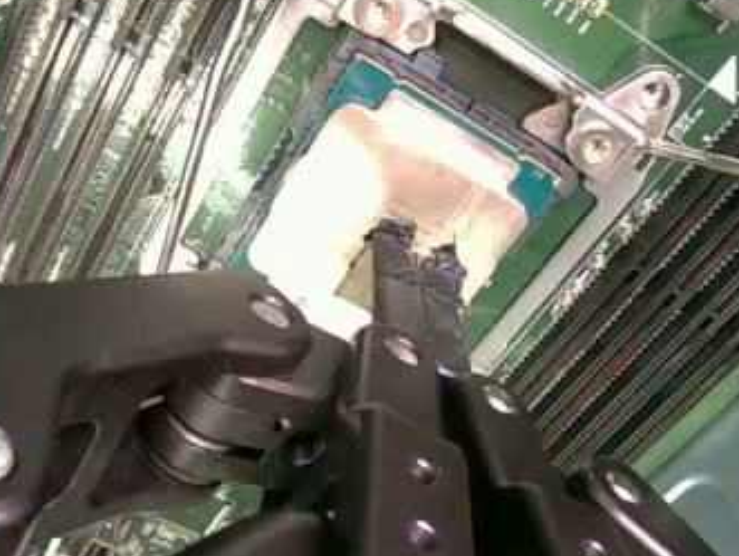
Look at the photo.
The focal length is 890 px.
- distance from camera to the spot at pixel x=81, y=85: 16.2 centimeters
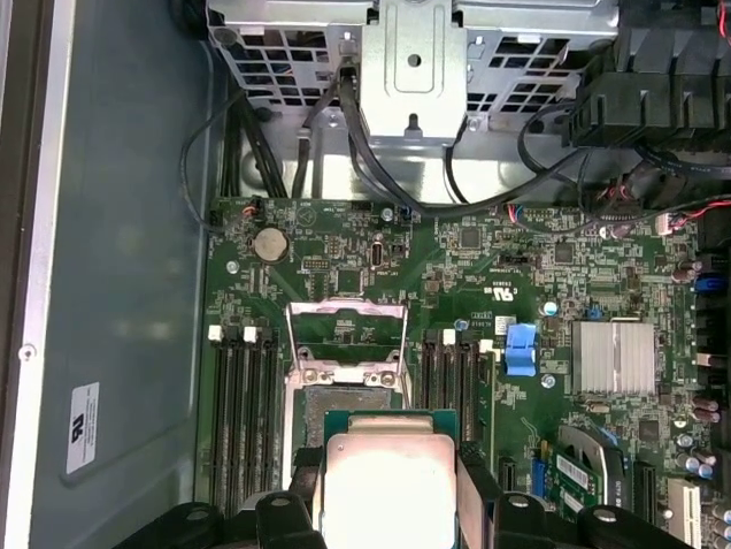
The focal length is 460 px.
- distance from camera to the spot at pixel x=636, y=69: 21.5 centimeters
